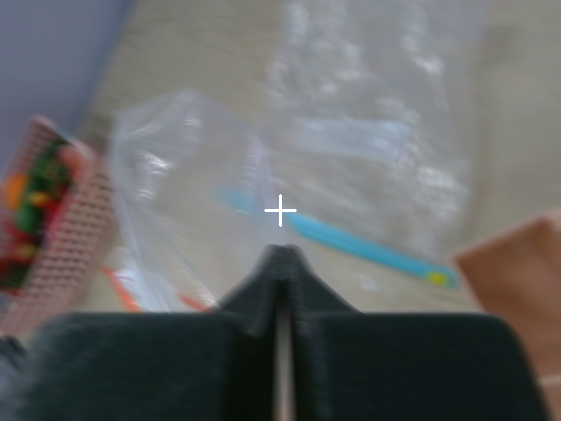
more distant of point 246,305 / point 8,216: Point 8,216
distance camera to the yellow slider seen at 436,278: 301 millimetres
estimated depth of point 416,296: 310 millimetres
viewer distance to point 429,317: 34 millimetres
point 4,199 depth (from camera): 576 millimetres
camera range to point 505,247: 263 millimetres
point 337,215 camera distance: 363 millimetres
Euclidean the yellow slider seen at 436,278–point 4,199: 673 millimetres
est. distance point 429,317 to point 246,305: 55 millimetres
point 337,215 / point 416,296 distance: 111 millimetres
